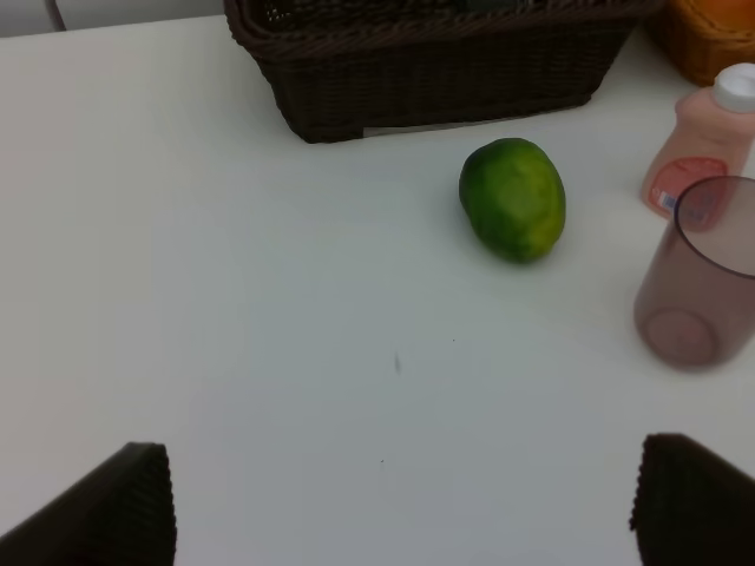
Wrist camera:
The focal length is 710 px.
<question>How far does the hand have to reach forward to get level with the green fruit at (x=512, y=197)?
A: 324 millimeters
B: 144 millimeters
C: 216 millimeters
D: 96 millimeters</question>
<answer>A</answer>
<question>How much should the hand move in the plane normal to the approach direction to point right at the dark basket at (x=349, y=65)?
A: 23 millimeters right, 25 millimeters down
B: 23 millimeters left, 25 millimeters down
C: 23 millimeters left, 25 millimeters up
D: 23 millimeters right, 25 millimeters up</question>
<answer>C</answer>
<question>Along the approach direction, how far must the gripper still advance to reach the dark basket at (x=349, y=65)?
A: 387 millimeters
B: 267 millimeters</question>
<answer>A</answer>
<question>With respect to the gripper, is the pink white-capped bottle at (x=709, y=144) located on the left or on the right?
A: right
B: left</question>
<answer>A</answer>
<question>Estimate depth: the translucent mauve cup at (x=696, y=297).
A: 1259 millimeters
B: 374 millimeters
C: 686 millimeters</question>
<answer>B</answer>
